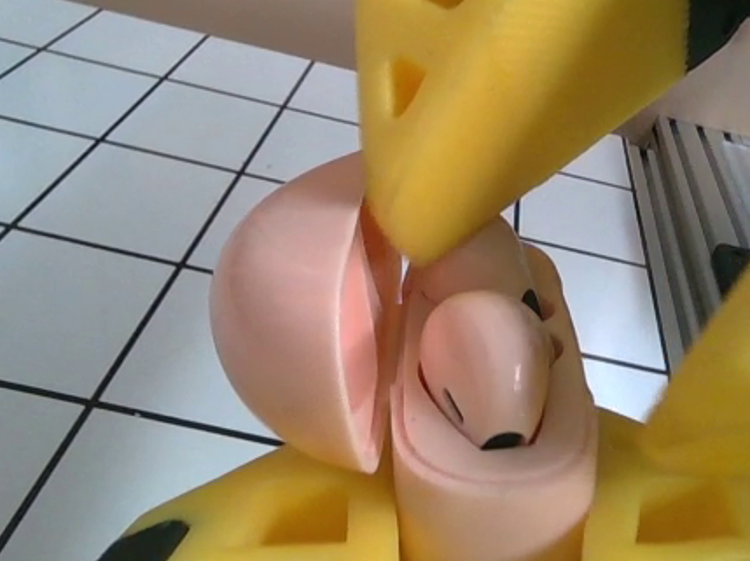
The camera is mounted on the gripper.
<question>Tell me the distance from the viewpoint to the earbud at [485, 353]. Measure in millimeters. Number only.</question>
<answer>65</answer>
